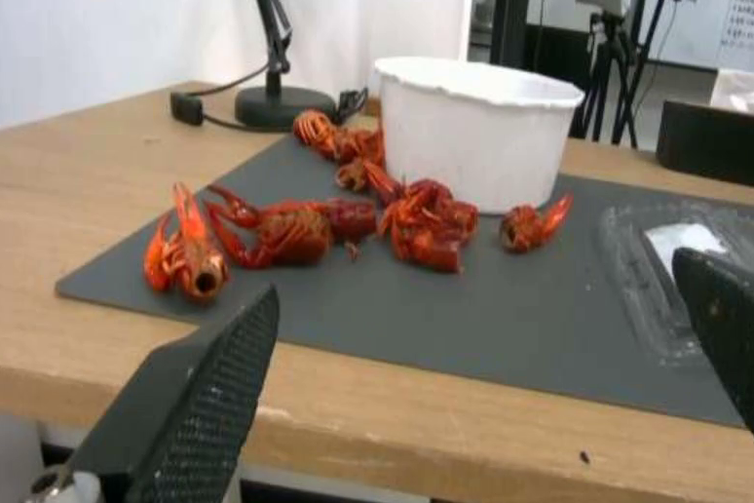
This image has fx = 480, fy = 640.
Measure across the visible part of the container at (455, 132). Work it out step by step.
True size ≈ 18.0 cm
Opposite edges: (382, 119), (562, 153)
Apparent size = √((562 − 382)² + (153 − 119)²) = 183 px
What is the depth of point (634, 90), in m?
1.95
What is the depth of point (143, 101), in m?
0.69
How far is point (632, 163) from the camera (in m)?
0.72
